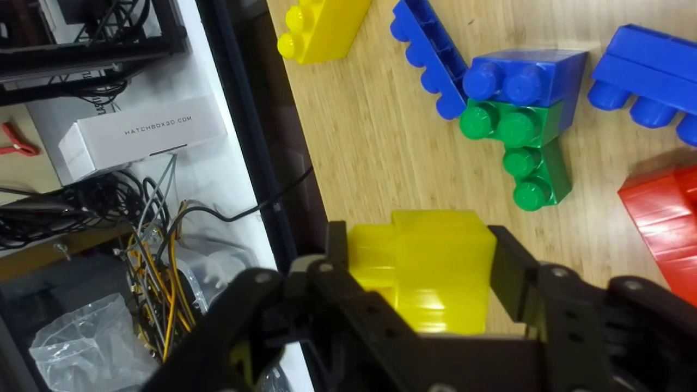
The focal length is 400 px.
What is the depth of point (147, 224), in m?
0.998
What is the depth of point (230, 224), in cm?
83.2
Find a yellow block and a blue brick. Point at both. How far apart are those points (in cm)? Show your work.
Yellow block: pixel (420, 257), depth ≈ 15.8 cm
Blue brick: pixel (417, 28), depth ≈ 40.0 cm
Difference in the image plane ≈ 19.8 cm
Depth difference = 40.0 - 15.8 = 24.2 cm
Total distance = √(difference in the image plane² + depth difference²) = √(19.8² + 24.2²) = 31.3 cm
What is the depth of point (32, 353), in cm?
64.1
